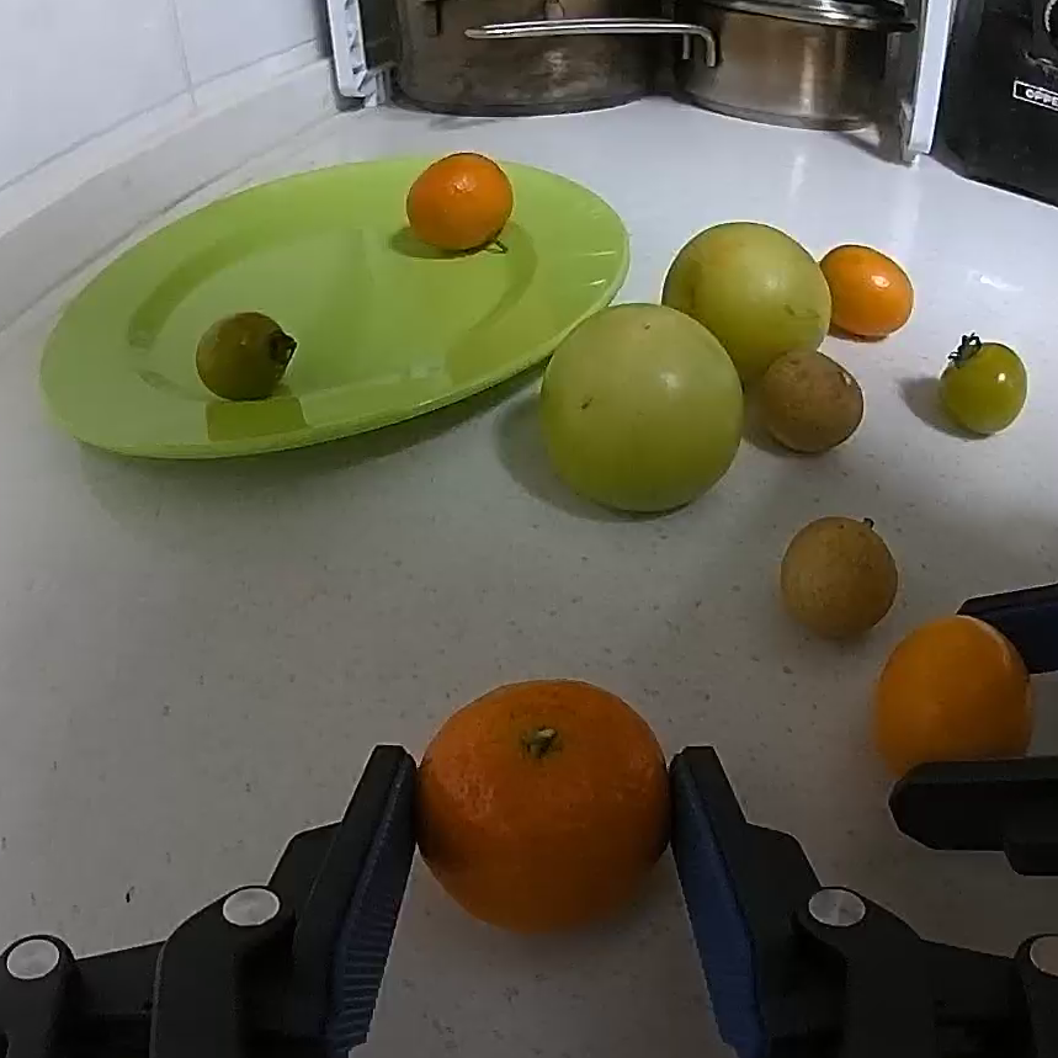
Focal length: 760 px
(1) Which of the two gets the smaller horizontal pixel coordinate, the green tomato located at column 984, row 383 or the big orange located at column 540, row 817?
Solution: the big orange
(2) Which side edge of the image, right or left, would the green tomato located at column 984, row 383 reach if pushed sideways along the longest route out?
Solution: left
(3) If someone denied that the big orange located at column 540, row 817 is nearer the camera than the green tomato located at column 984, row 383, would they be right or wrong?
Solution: wrong
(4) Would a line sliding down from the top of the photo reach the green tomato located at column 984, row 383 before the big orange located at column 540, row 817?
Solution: yes
